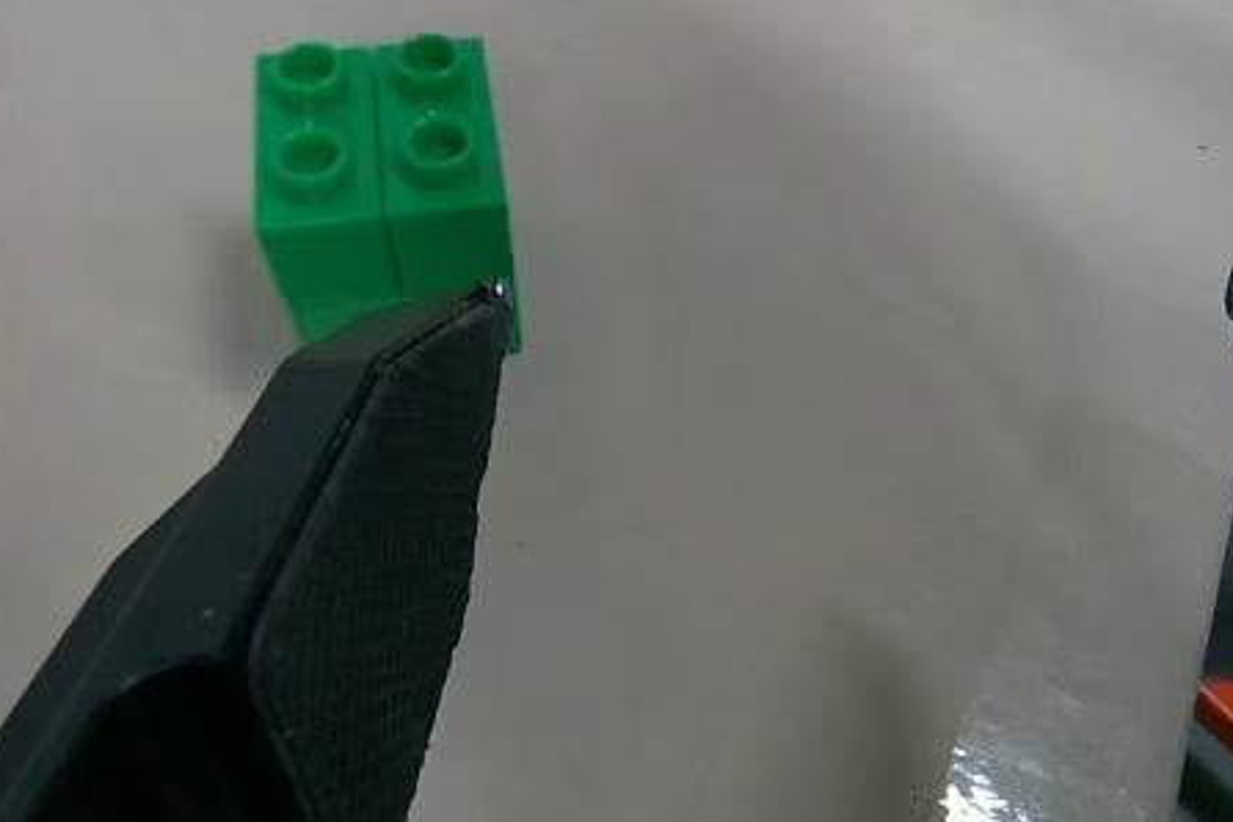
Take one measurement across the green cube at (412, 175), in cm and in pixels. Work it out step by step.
Actual span: about 3.0 cm
Edges: (254, 201), (499, 162)
Span in the image = sqrt((499 - 254)^2 + (201 - 162)^2) = 248 px
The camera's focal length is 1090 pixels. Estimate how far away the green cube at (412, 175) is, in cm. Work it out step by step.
Depth = focal length * actual span / span in the image = 1090 * 3.0 / 248 = 13.2 cm
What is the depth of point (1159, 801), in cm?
14.1
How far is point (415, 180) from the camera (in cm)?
13.7
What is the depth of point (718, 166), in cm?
19.4
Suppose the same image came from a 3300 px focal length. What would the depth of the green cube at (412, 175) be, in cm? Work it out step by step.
Depth = focal length * actual span / span in the image = 3300 * 3.0 / 248 = 39.9 cm
